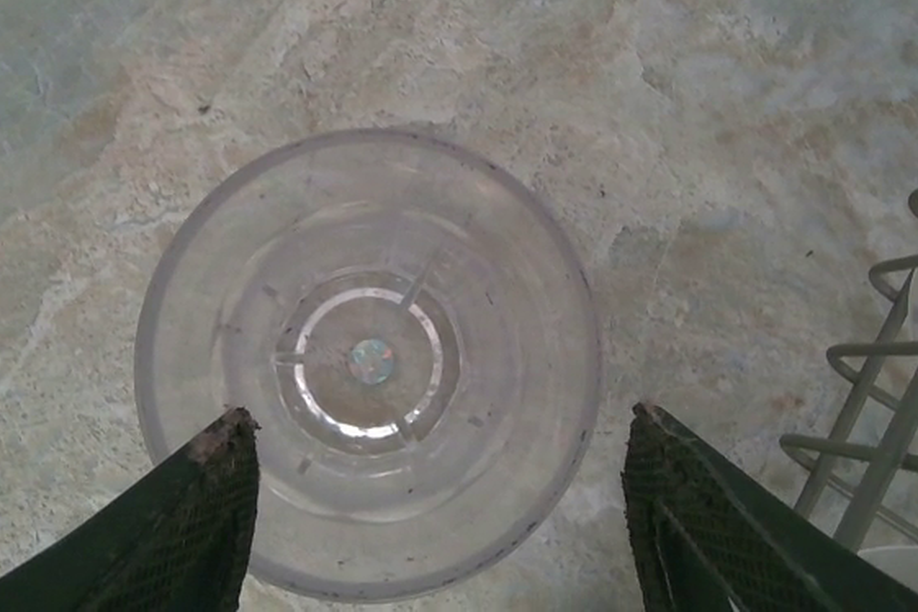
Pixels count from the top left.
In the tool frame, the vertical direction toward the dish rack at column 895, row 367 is down.
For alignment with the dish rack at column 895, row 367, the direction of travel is right.
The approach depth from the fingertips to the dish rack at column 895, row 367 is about 10.4 centimetres.
